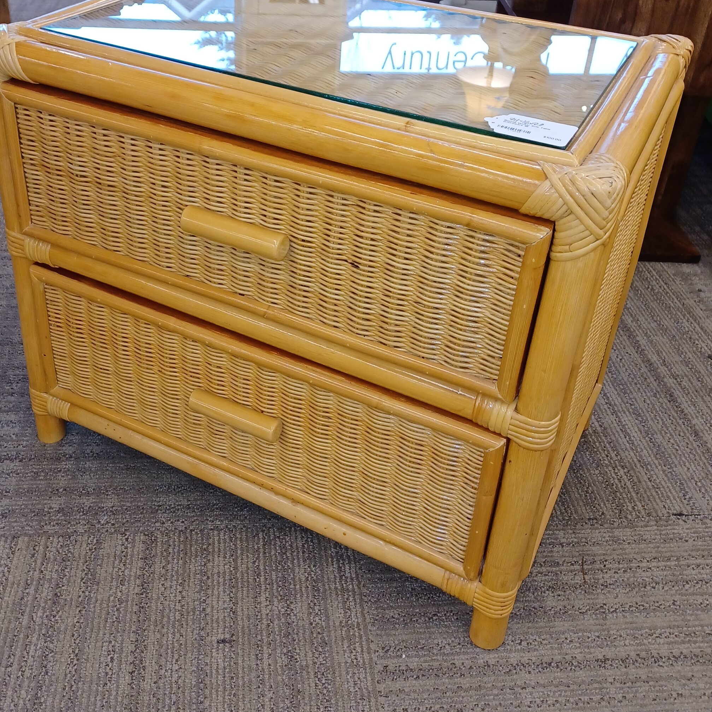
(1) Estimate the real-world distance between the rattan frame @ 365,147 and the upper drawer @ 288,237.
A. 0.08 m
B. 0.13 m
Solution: B. 0.13 m
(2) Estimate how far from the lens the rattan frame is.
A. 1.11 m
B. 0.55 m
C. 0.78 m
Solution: A. 1.11 m
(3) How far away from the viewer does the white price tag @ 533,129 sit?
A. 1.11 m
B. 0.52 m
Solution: A. 1.11 m
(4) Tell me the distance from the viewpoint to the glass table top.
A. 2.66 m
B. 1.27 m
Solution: B. 1.27 m
